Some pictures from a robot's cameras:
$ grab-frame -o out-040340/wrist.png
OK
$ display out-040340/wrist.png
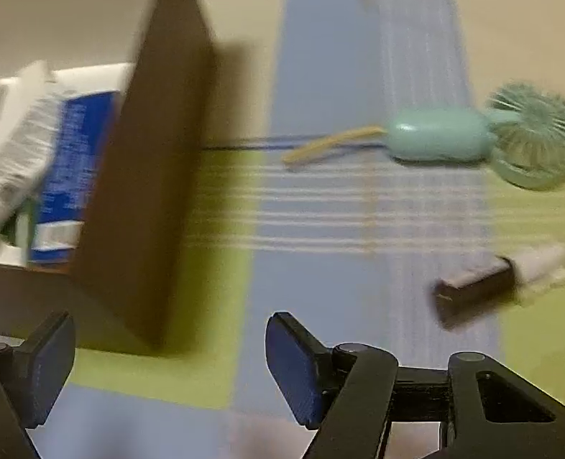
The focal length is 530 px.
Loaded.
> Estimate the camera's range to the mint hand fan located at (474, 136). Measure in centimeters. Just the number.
31.7
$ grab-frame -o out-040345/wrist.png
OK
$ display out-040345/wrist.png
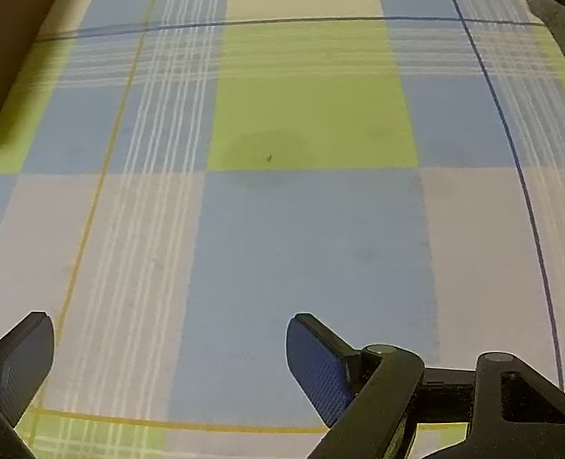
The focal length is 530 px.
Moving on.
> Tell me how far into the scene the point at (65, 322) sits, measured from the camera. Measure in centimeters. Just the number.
31.1
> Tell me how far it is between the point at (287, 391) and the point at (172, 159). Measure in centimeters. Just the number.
18.8
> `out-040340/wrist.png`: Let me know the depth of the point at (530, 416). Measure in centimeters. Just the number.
7.8
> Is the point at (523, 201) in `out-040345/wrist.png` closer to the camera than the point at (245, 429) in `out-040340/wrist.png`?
no
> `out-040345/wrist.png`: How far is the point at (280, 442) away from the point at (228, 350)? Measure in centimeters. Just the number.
6.2
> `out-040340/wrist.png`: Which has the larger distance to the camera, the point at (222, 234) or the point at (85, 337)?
point at (222, 234)
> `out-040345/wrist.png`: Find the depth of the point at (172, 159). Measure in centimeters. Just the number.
38.1
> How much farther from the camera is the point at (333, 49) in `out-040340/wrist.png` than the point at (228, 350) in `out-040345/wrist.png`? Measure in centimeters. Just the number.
10.0
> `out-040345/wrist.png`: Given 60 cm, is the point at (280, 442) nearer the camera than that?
yes
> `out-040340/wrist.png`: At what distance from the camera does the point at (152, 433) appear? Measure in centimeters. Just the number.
28.0
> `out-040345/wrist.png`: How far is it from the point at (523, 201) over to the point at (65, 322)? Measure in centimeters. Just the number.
31.4
